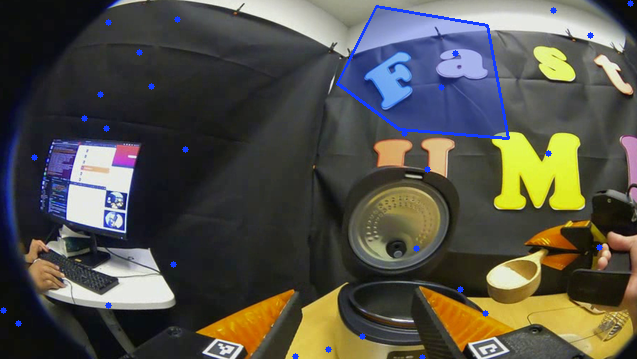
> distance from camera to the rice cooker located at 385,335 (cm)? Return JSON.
{"answer_cm": 18.8}
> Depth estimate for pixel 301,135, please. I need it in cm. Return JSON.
{"answer_cm": 104.1}
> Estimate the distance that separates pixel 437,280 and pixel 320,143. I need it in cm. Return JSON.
{"answer_cm": 83.9}
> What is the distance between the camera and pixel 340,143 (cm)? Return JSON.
{"answer_cm": 102.7}
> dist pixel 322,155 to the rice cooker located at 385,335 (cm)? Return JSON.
{"answer_cm": 91.4}
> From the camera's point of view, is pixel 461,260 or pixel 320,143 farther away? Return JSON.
{"answer": "pixel 320,143"}
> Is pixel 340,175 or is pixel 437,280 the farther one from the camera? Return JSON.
{"answer": "pixel 340,175"}
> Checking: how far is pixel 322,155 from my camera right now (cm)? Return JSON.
{"answer_cm": 104.2}
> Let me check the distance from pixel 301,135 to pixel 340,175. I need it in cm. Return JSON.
{"answer_cm": 28.7}
